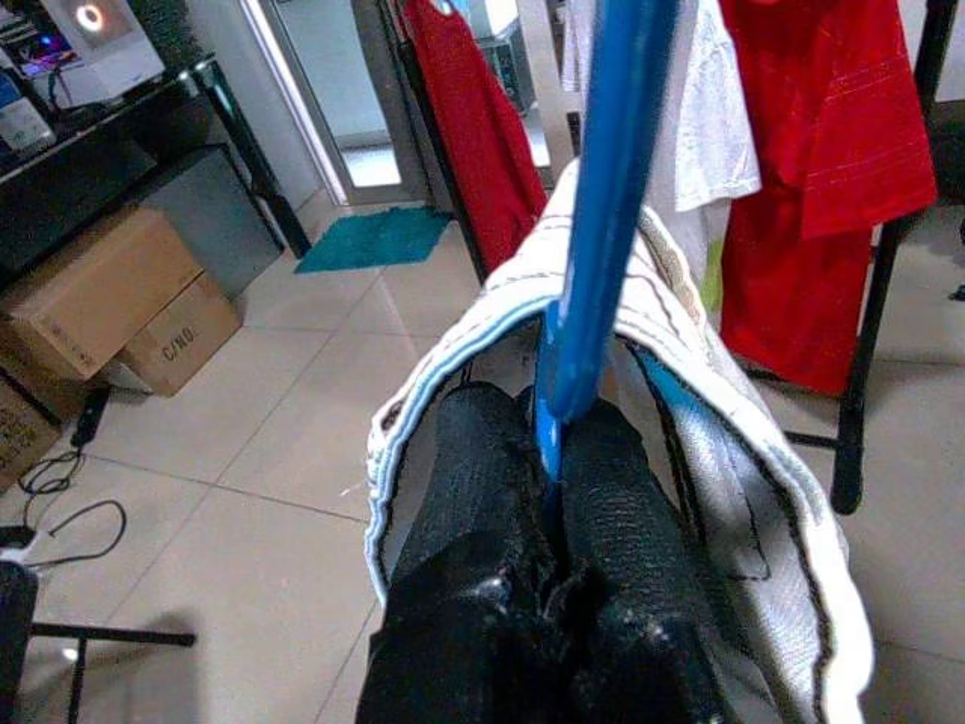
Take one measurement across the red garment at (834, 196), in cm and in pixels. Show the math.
True span: about 20.7 cm
Edge pixels: (749, 196), (933, 196)
Apparent span = 933 - 749 = 184 px
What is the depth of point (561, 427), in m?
0.075
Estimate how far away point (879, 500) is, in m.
0.900
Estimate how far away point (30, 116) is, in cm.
140.5
